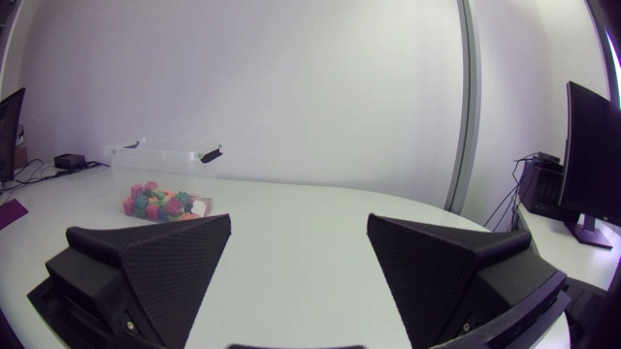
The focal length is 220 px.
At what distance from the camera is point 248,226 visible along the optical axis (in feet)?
1.582

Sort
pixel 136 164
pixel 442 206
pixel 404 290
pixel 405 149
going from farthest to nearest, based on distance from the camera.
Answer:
pixel 442 206 → pixel 405 149 → pixel 136 164 → pixel 404 290

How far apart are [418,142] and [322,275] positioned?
0.691 m

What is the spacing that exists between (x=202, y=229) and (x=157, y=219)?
1.543 ft

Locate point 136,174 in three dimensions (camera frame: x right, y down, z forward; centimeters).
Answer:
(-36.2, 2.3, 38.4)

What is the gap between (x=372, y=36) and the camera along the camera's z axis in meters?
0.703

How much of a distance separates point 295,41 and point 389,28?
37.5 cm

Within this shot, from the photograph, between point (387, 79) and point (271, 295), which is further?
point (387, 79)

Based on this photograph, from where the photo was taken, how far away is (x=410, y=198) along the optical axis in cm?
85.2

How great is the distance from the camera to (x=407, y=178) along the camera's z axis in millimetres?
832

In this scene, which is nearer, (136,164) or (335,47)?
(136,164)

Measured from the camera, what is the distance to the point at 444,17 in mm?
670

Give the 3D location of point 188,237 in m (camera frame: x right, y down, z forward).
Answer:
(-0.038, 0.025, 0.064)

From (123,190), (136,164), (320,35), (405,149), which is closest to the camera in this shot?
(136,164)

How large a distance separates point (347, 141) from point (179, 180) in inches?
23.07

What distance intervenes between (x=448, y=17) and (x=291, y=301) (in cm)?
116.5

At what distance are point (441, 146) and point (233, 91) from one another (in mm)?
867

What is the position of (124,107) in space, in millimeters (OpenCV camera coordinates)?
(-794, -253, 732)

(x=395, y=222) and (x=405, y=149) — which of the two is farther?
(x=405, y=149)

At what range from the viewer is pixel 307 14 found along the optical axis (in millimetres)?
681

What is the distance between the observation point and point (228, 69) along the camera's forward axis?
0.722m

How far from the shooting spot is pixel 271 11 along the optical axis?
674 millimetres

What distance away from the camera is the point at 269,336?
208 mm
